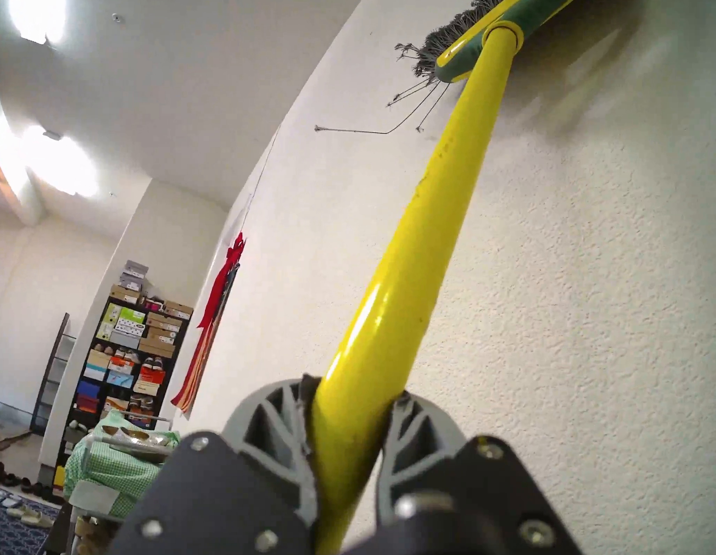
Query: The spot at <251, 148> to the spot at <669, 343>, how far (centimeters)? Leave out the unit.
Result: 313.7
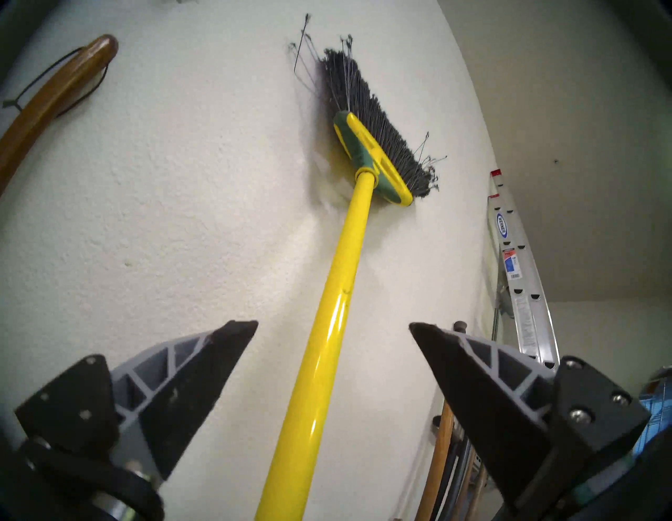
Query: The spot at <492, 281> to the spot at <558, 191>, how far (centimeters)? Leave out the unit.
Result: 140.5
